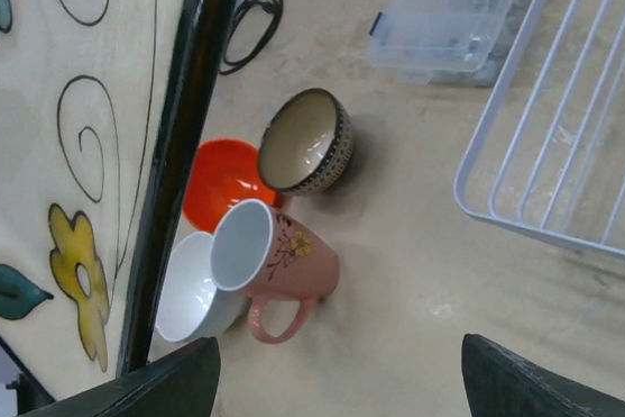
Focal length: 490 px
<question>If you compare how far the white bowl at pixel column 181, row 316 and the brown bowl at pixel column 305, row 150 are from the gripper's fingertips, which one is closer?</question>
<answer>The brown bowl.</answer>
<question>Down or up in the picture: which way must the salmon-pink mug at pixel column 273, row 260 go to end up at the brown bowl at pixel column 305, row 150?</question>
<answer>Up.</answer>
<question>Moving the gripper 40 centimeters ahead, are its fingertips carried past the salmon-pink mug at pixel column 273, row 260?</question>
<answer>Yep.</answer>
